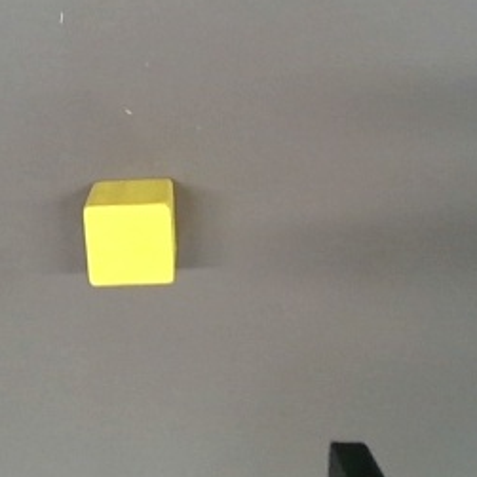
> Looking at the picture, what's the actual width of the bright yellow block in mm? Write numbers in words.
Forty-nine millimetres
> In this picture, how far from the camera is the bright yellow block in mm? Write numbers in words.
Four hundred ten millimetres
